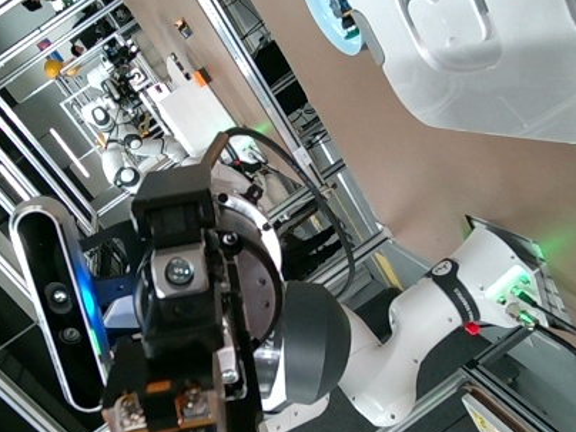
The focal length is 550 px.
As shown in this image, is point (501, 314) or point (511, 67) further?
point (501, 314)

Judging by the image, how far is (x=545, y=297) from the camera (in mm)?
991

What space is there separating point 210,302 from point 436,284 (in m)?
0.847

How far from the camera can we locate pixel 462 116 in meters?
0.548

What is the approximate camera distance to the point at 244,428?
0.906 ft

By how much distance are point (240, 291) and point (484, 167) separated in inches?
27.88

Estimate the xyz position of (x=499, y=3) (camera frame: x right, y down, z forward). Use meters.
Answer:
(0.149, -0.149, 0.405)

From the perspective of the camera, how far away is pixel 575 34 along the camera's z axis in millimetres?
361

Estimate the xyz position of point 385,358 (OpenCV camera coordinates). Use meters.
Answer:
(0.162, 0.237, 0.905)

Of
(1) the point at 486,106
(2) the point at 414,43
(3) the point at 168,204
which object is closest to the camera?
(3) the point at 168,204

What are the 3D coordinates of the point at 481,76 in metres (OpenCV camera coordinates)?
(0.163, -0.117, 0.479)

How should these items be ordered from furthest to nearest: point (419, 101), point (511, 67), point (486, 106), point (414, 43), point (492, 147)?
point (492, 147), point (419, 101), point (414, 43), point (486, 106), point (511, 67)

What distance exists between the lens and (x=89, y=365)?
11.62 inches

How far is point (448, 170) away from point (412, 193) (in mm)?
250

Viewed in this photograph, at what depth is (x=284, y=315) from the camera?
0.580 metres

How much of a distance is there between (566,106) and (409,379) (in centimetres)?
60.9

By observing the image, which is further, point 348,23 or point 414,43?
point 348,23

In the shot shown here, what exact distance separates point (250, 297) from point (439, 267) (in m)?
0.749

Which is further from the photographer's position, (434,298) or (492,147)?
(434,298)

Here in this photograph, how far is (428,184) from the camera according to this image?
46.78 inches

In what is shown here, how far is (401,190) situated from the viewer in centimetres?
135.9

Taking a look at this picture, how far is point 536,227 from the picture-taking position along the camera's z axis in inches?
34.97

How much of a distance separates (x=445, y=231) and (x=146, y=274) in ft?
3.659
